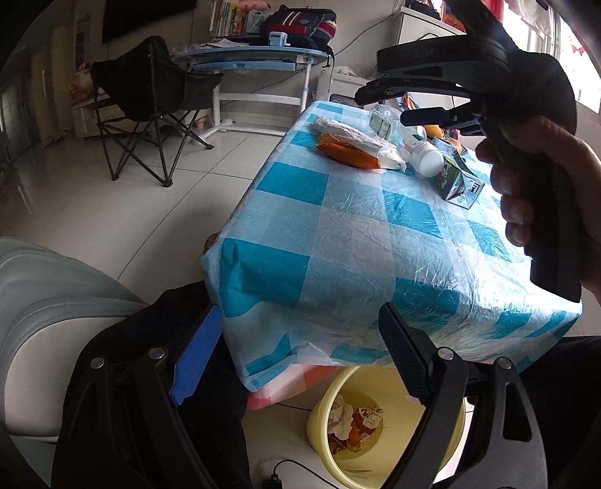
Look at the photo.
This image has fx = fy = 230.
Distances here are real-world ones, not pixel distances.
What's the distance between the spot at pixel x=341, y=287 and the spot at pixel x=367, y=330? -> 5.3 centimetres
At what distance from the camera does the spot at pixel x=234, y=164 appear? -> 105.6 centimetres
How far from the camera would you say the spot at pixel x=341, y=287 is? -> 13.2 centimetres
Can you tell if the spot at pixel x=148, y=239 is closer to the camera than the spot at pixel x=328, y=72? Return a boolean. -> true
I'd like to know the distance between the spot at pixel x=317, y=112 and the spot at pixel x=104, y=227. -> 87.6 centimetres
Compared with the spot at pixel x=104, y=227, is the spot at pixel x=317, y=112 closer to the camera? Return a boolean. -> true
